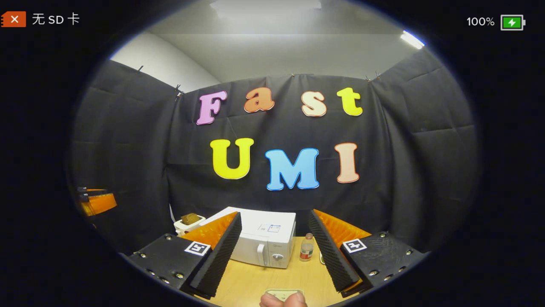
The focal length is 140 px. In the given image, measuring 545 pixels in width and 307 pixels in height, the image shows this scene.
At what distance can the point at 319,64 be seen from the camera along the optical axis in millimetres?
1865

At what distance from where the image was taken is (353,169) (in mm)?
755

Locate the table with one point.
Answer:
(255, 281)

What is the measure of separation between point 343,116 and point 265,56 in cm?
207.0

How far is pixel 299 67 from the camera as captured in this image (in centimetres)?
205.2

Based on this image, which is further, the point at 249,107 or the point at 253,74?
the point at 253,74

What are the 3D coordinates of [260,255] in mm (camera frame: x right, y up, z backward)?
(-47, -405, -367)

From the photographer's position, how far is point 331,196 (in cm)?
75.7

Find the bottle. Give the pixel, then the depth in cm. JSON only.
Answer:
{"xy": [306, 247], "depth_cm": 43.3}

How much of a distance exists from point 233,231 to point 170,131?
4.227ft

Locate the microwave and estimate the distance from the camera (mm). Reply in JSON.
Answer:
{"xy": [264, 242], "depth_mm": 388}

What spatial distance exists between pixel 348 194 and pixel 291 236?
1.679 feet

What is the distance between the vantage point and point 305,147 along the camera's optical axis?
828 mm

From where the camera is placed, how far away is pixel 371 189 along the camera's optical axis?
2.278ft

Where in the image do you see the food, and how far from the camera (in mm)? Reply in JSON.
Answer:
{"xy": [190, 218], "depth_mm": 594}

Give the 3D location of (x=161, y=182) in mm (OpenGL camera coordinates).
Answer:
(-945, -245, -839)

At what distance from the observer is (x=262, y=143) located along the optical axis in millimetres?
878

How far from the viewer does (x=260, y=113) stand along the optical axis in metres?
0.902

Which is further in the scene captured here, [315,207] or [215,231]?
[315,207]

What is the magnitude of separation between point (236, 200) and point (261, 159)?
0.357 m

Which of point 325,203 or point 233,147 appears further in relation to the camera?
point 233,147
